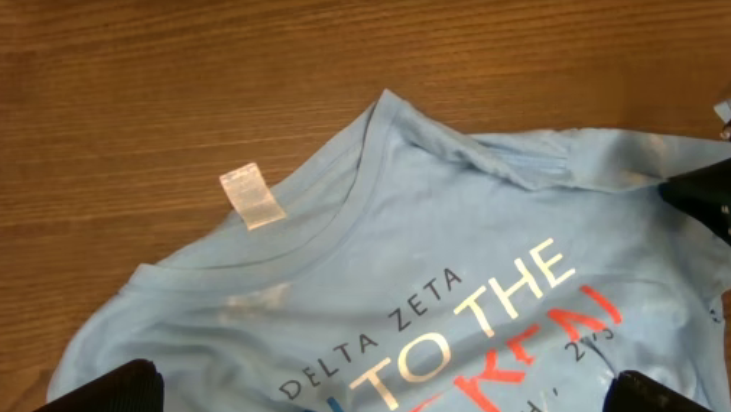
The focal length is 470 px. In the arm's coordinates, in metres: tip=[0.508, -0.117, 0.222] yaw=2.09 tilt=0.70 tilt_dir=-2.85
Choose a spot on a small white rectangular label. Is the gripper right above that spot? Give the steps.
Small white rectangular label: pixel (243, 182)
Going straight down, the gripper lands at: (319, 345)
Offset right in the image ~ -0.057 m
Offset up in the image ~ 0.108 m
Image right, in the arm's axes = (cos(yaw), sin(yaw)) = (cos(2.09), sin(2.09)) = (-0.496, 0.868)
Image up, in the arm's axes = (-sin(yaw), cos(yaw)) = (-0.868, -0.496)
Move = offset right * image right + offset up * image up = -0.057 * (-0.496, 0.868) + 0.108 * (-0.868, -0.496) = (-0.065, -0.103) m
Target = tip + move = (0.508, -0.117) + (-0.065, -0.103) = (0.443, -0.220) m
Distance to move = sqrt((-0.065)**2 + (-0.103)**2) = 0.122 m
Lined up (within 0.02 m)? 0.122 >= 0.02, so no
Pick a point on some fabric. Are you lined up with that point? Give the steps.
Fabric: pixel (390, 337)
Going straight down, the gripper lands at: (319, 345)
Offset right in the image ~ 0.047 m
Offset up in the image ~ 0.006 m
Image right, in the arm's axes = (cos(yaw), sin(yaw)) = (cos(2.09), sin(2.09)) = (-0.496, 0.868)
Image up, in the arm's axes = (-sin(yaw), cos(yaw)) = (-0.868, -0.496)
Move = offset right * image right + offset up * image up = 0.047 * (-0.496, 0.868) + 0.006 * (-0.868, -0.496) = (-0.029, 0.038) m
Target = tip + move = (0.508, -0.117) + (-0.029, 0.038) = (0.479, -0.079) m
Distance to move = sqrt((-0.029)**2 + 0.038**2) = 0.048 m
Lined up (within 0.02 m)? 0.048 >= 0.02, so no
